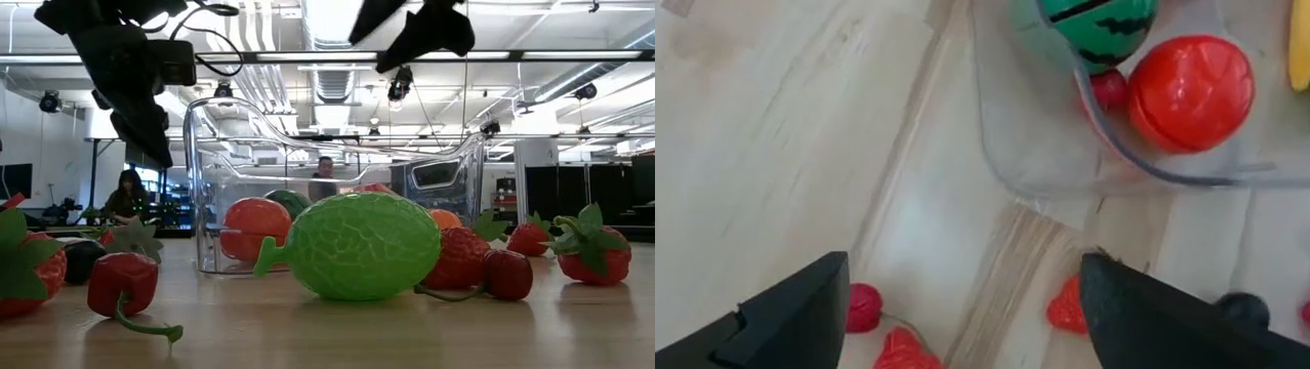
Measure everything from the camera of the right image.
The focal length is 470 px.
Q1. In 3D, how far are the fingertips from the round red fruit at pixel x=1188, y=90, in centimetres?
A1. 15.7 centimetres

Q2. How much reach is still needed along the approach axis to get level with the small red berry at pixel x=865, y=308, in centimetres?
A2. 6.9 centimetres

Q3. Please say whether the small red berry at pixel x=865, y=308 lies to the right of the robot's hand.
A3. no

